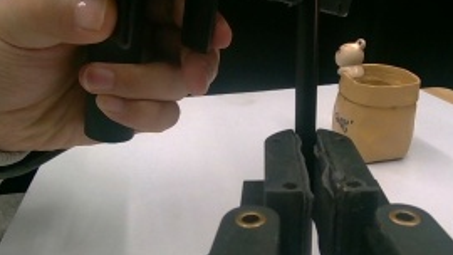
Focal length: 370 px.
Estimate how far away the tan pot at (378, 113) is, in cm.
33.2
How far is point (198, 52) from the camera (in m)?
0.171
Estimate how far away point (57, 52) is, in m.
0.170
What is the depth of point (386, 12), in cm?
120.5
